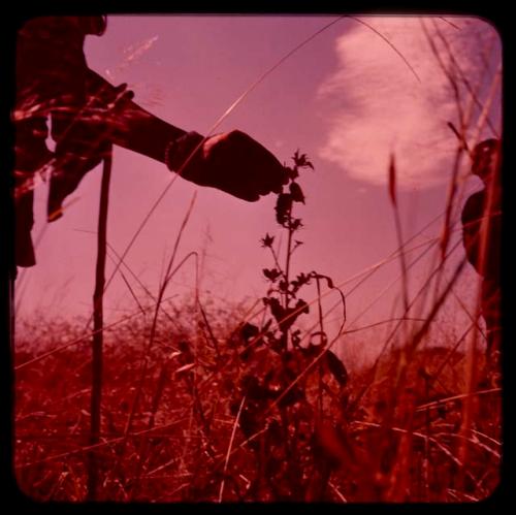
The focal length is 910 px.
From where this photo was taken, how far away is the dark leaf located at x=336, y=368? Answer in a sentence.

It's about 1.31 m away.

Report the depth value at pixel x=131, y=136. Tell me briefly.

About 1.31 m from the camera.

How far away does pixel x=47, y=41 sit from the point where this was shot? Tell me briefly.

1.27 m from the camera.

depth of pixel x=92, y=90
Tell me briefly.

1.32 m, roughly.

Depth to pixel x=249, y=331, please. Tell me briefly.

1.36 m, roughly.

